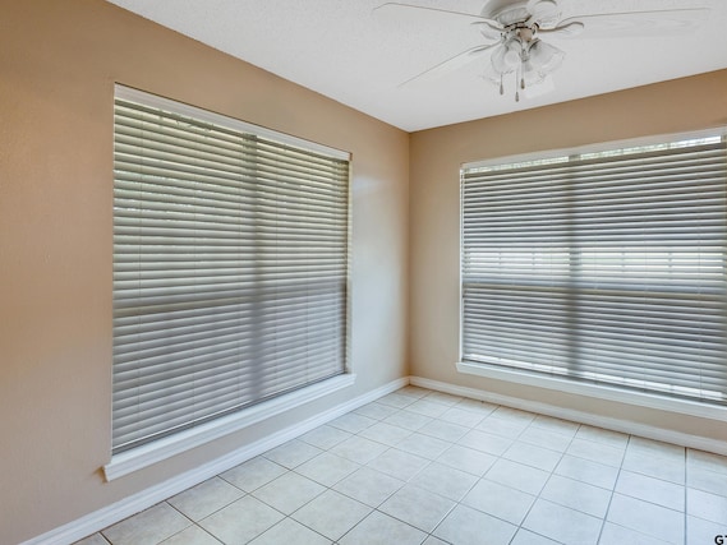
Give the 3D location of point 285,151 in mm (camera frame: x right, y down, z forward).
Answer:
(-553, -860, 2850)

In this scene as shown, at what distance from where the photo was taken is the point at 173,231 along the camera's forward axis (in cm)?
221

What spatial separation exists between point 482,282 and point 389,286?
33.7 inches

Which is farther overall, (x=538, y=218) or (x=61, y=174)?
(x=538, y=218)

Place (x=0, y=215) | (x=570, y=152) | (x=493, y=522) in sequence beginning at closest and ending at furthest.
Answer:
(x=0, y=215) < (x=493, y=522) < (x=570, y=152)

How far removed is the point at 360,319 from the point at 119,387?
193 centimetres

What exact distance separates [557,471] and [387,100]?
284 cm

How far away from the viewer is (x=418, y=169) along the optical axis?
4020 mm

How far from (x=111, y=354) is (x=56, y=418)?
0.34m

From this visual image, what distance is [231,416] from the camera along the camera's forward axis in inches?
99.0

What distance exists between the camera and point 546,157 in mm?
3313

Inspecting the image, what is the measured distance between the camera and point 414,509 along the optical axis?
2.10m

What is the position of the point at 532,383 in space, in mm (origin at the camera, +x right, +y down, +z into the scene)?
(1414, 933, 3406)

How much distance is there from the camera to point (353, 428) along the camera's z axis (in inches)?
122

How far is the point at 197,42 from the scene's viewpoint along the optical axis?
7.43ft

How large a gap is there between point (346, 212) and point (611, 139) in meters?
2.06

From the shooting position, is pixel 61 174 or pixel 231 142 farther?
pixel 231 142

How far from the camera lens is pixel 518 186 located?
136 inches

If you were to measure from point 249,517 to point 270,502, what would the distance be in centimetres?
15

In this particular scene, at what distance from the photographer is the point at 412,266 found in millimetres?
4082

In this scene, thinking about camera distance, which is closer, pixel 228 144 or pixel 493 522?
pixel 493 522

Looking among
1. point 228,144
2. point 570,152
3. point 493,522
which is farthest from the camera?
point 570,152

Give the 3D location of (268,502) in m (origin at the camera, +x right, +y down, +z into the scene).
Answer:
(-0.51, 1.23, 2.15)
